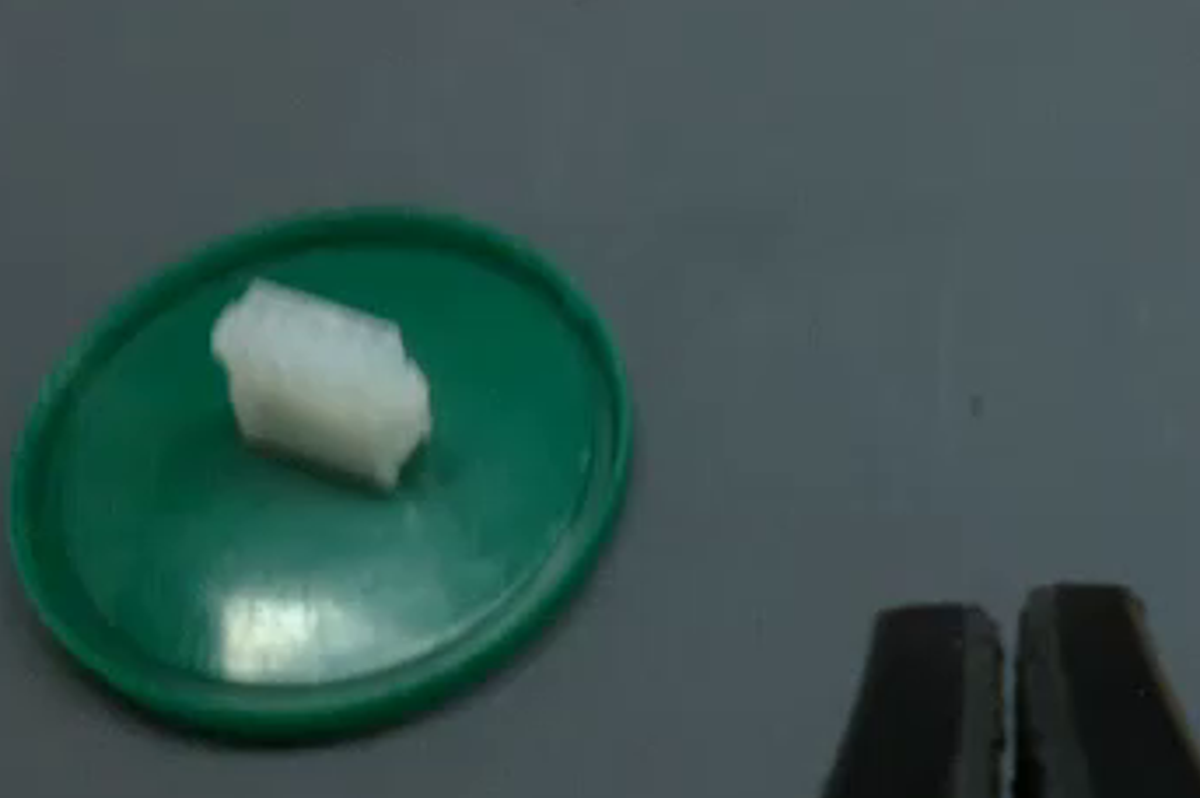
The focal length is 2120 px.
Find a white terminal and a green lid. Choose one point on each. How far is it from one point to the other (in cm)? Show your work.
White terminal: at (320, 383), depth ≈ 29.5 cm
Green lid: at (488, 547), depth ≈ 29.5 cm
Offset in the image plane ≈ 3.2 cm
Depth offset = 29.5 − 29.5 = 0.0 cm
Straight-line distance = √(offset in the image plane² + depth offset²) = √(3.2² + 0.0²) = 3.2 cm
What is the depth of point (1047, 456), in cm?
30.6
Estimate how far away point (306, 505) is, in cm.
30.0
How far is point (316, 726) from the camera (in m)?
0.278
